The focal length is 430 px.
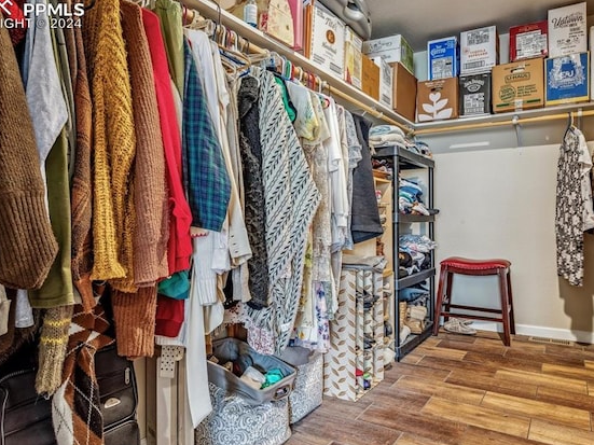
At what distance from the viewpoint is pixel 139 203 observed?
977mm

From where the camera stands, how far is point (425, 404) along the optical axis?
6.72 feet

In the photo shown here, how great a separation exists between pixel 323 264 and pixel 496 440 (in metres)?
1.00

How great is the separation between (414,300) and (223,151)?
2431 mm

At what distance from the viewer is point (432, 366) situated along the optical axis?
2.57 m

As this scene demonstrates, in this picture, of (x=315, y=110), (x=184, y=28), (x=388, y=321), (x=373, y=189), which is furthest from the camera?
(x=388, y=321)

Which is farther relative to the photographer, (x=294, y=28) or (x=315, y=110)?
(x=294, y=28)

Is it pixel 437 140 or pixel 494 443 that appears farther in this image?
pixel 437 140

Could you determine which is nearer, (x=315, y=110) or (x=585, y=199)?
(x=315, y=110)

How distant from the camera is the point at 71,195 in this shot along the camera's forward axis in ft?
2.92

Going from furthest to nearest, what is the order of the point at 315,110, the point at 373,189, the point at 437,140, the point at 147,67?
1. the point at 437,140
2. the point at 373,189
3. the point at 315,110
4. the point at 147,67

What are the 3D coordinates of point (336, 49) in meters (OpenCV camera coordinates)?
(0.22, -0.95, 2.33)

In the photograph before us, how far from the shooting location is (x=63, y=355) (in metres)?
0.92

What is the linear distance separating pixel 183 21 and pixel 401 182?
2.06 meters

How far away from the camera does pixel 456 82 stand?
3.24m

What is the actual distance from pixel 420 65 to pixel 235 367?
3027mm

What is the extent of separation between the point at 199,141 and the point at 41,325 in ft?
1.88

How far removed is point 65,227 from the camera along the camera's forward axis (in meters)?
0.83

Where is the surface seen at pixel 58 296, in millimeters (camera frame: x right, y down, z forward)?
(-467, 146, 831)

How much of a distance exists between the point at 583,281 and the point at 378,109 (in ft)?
6.38

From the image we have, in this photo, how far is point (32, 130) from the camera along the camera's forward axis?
2.57ft

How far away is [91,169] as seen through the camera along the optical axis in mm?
936

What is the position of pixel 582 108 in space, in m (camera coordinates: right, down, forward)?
(1.94, -0.78, 2.91)
